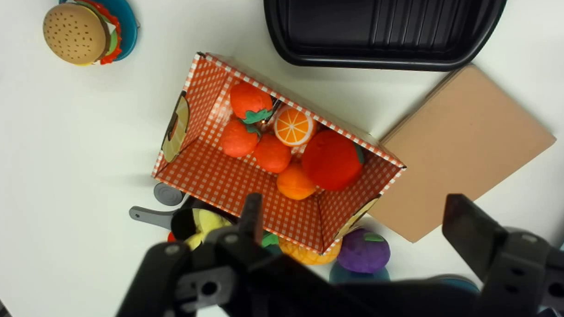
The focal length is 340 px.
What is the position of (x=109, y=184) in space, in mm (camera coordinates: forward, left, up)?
(578, 293, -44)

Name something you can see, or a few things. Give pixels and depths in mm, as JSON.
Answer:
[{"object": "basket", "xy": [222, 174], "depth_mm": 485}, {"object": "big red plushy", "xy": [331, 161], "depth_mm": 422}, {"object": "black tray", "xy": [338, 25], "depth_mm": 411}, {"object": "desk", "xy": [63, 151], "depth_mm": 550}]

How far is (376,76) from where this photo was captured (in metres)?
0.44

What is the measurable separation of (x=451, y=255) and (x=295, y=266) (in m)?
0.58

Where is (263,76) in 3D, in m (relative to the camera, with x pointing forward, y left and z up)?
(0.436, 0.024, 0.106)

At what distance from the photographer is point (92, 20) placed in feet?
1.27

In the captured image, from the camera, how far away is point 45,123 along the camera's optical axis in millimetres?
525

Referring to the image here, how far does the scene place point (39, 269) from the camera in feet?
2.36

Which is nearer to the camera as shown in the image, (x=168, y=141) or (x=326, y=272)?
(x=168, y=141)

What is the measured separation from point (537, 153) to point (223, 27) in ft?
1.48

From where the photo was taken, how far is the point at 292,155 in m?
0.50

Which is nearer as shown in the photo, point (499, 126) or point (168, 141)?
point (168, 141)

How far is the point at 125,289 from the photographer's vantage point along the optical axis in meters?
0.73

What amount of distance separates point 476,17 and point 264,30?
244 mm

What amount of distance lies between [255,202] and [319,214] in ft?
1.26

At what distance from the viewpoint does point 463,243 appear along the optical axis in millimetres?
140

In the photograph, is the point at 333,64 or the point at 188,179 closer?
the point at 333,64

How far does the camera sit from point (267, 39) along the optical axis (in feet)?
1.41
